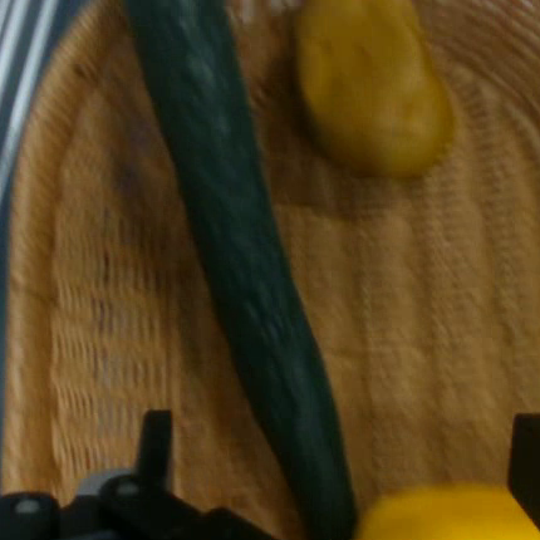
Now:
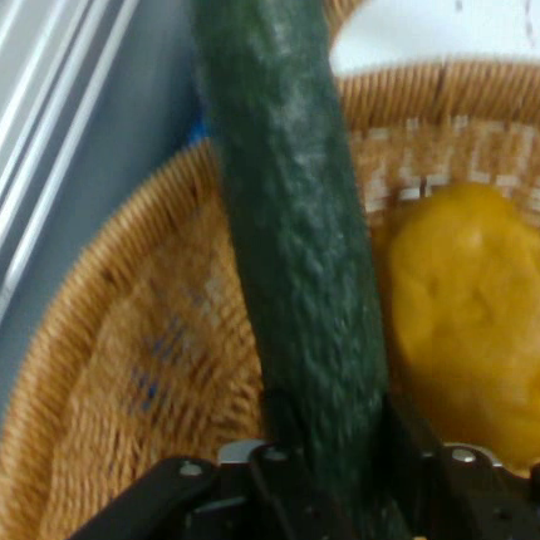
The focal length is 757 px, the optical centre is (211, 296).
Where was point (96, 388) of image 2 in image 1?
[81, 163]
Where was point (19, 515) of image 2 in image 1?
[32, 251]
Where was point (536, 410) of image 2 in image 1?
[406, 131]
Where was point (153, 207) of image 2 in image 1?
[106, 10]
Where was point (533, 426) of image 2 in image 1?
[404, 144]
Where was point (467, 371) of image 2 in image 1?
[354, 108]
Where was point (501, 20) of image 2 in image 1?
out of view
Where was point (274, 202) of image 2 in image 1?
out of view
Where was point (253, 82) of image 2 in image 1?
out of view
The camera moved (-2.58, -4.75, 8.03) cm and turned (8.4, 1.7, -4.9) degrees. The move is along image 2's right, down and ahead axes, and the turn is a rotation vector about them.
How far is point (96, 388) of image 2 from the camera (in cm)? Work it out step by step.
In image 1: (81, 163)
Lens distortion: small
Corrected for the turn = (81, 163) rotated by (-8.4, -1.7, 4.9) degrees = (67, 263)
Shift in y = 263 − 388 = -125 px
Pixels from centre = 263 − 296 = -33 px
Depth = (focal length × move down − pixels from centre × move ahead) ÷ shift = (757 × (-4.75) − (-33) × 8.03) ÷ (-125) = (-3595.75 − (-264.99)) ÷ (-125) = -3330.76 ÷ (-125) = 26.6 cm
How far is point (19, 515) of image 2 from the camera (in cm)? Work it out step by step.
In image 1: (32, 251)
Lens distortion: small
Corrected for the turn = (32, 251) rotated by (-8.4, -1.7, 4.9) degrees = (8, 346)
Shift in y = 346 − 515 = -169 px
Pixels from centre = 346 − 296 = 50 px
Depth = (focal length × move down − pixels from centre × move ahead) ÷ shift = (757 × (-4.75) − 50 × 8.03) ÷ (-169) = (-3595.75 − 401.5) ÷ (-169) = -3997.25 ÷ (-169) = 23.7 cm
